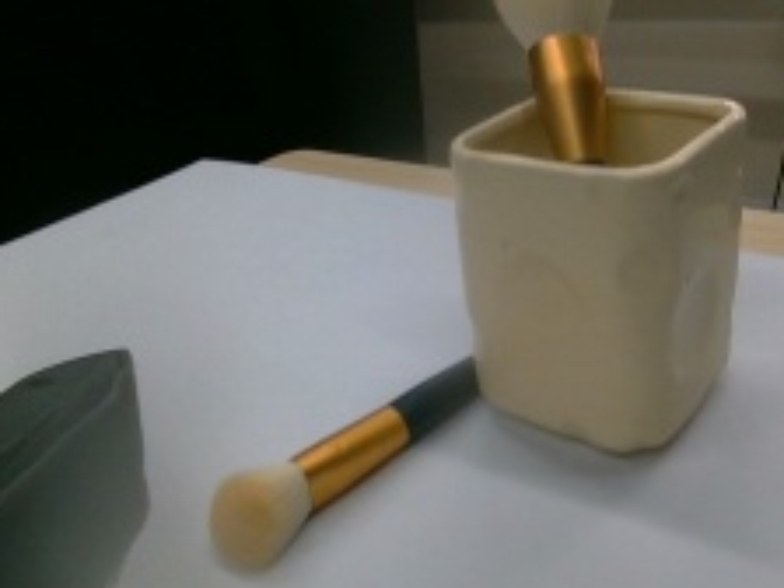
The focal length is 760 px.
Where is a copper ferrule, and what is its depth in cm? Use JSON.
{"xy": [568, 71], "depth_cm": 26.8}
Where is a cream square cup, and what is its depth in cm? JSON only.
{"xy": [596, 243], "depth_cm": 22.6}
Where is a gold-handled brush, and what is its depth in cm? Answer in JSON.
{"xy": [267, 498], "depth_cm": 24.2}
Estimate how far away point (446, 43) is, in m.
1.59
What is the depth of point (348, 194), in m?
0.54
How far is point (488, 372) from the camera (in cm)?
28.8
